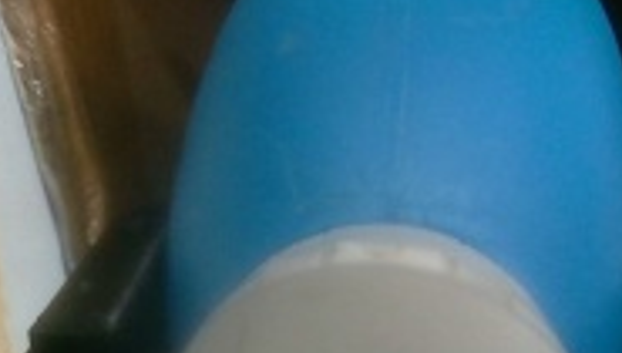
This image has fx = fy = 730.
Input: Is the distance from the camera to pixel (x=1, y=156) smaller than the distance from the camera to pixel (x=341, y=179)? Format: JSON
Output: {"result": false}
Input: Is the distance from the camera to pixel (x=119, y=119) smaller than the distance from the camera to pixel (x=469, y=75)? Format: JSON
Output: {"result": false}
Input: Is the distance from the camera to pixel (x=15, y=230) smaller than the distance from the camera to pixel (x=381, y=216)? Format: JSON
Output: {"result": false}
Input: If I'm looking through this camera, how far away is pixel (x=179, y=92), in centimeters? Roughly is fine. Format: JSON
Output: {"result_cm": 14}
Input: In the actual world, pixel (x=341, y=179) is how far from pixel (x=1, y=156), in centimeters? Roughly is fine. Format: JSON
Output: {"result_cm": 24}
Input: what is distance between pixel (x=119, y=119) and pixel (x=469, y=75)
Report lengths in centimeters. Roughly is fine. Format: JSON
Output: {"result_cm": 5}
